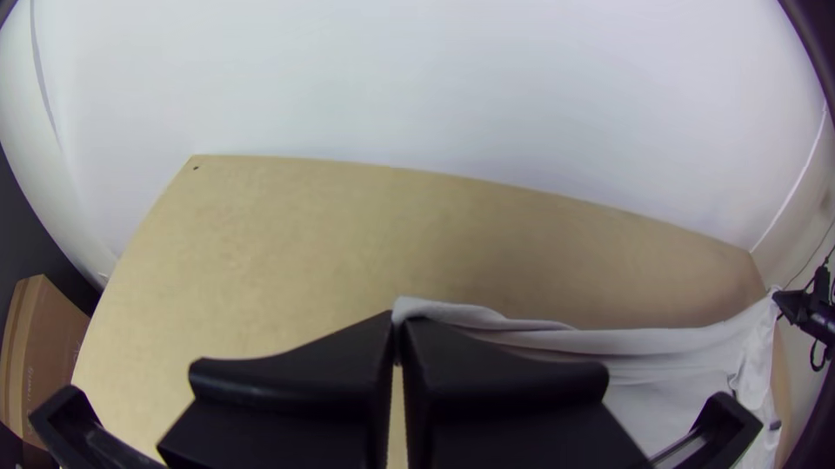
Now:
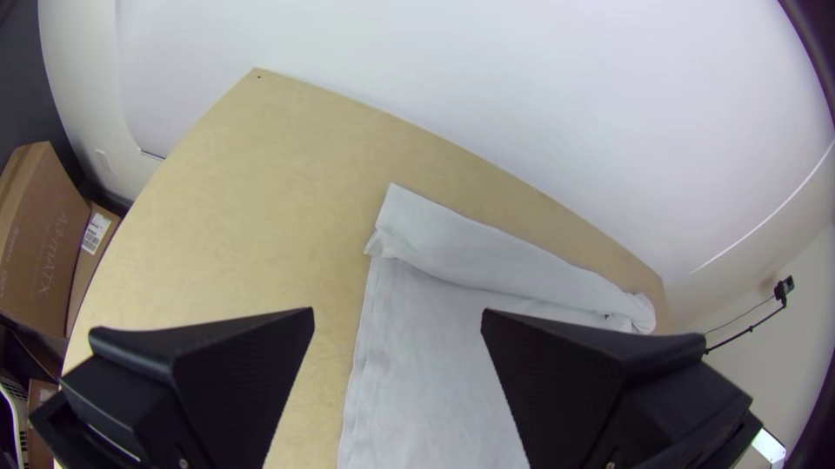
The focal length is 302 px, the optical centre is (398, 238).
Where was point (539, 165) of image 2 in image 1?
[615, 172]
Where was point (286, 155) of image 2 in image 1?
[229, 290]
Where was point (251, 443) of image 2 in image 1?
on the gripper
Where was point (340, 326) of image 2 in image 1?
out of view
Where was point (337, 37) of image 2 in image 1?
[269, 75]
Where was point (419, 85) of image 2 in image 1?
[417, 106]
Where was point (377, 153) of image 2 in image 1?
[380, 240]
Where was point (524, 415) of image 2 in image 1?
on the gripper
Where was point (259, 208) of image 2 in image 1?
hidden
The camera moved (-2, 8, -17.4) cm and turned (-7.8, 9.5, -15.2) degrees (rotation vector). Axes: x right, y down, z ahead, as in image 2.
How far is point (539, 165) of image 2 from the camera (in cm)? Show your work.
Match in image 1: (615, 172)
Lens distortion: too large to triangulate
Depth by eye ~ 52.3 cm
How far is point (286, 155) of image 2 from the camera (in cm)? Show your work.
Match in image 1: (229, 290)
Lens distortion: too large to triangulate
Depth by eye ~ 35.0 cm
